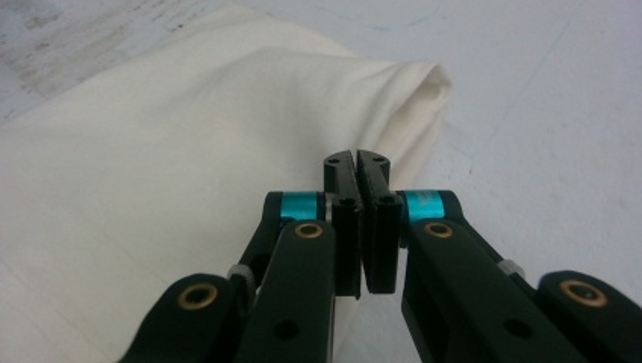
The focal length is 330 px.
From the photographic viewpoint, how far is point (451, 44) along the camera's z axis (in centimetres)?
19.4

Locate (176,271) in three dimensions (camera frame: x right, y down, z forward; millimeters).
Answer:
(-59, 37, 134)

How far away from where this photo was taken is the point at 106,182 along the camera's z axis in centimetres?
15.3

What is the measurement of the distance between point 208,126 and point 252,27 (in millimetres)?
74

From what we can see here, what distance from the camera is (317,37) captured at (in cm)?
19.5

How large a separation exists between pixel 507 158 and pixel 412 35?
0.315 feet

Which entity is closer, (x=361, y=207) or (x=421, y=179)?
(x=361, y=207)

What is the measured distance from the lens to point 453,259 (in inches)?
2.45

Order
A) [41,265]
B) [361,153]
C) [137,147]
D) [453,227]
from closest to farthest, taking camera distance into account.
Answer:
[453,227] < [361,153] < [41,265] < [137,147]

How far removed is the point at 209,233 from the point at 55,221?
72mm

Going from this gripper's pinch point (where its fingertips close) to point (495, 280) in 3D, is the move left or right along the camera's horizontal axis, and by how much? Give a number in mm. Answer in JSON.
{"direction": "right", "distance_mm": 21}

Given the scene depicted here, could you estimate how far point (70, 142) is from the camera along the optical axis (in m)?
0.17

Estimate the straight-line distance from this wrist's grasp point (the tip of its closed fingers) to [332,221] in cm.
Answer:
3.1

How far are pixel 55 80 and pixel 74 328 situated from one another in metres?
0.15

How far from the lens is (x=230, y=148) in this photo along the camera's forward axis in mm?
155

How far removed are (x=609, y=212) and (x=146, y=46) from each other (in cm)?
26.1

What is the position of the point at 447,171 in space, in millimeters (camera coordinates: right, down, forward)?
(58, -4, 151)

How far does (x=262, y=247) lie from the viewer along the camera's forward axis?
0.08 m

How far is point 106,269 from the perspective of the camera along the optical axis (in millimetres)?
135

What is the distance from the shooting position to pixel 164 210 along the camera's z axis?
0.14 meters

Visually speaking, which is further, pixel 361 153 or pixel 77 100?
pixel 77 100

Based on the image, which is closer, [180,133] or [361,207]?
[361,207]

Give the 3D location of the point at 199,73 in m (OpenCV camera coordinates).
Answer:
(-0.066, -0.059, 0.179)

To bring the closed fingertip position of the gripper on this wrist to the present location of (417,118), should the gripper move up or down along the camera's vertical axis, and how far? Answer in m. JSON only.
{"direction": "up", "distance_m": 0.037}

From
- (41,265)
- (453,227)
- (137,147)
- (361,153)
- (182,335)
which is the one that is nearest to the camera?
(182,335)

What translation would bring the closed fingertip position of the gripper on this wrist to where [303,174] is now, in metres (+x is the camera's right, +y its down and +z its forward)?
(-0.016, -0.009, 0.029)

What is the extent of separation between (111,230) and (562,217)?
193mm
